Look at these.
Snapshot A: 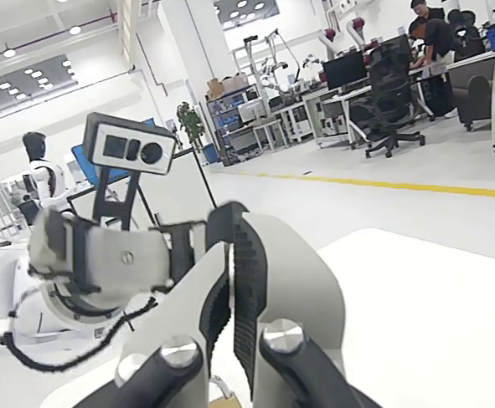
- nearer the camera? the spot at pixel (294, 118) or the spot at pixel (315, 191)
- The spot at pixel (315, 191) is closer.
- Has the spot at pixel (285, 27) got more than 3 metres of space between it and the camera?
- yep
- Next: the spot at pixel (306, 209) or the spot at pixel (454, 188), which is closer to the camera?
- It looks like the spot at pixel (454, 188) is nearer.
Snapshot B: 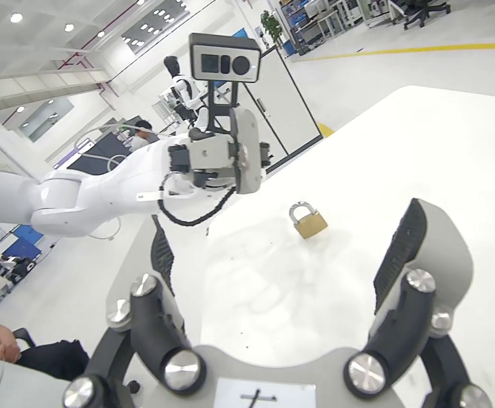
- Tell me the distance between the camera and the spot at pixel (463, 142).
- The spot at pixel (463, 142) sits about 0.33 metres away.
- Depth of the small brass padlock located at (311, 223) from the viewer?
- Roughly 0.39 metres from the viewpoint.
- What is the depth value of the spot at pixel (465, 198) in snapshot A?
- Close to 2.60 metres.
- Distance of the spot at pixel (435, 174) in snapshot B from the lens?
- About 0.32 metres.
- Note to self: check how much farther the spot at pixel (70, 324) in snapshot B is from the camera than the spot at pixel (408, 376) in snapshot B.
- The spot at pixel (70, 324) in snapshot B sits 2.36 metres further back.
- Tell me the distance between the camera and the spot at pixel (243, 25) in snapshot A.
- Somewhere near 6.89 metres.
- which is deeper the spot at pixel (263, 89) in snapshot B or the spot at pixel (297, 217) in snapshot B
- I'd go with the spot at pixel (263, 89) in snapshot B.
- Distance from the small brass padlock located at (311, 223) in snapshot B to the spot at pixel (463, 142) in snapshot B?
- Just about 0.25 metres.
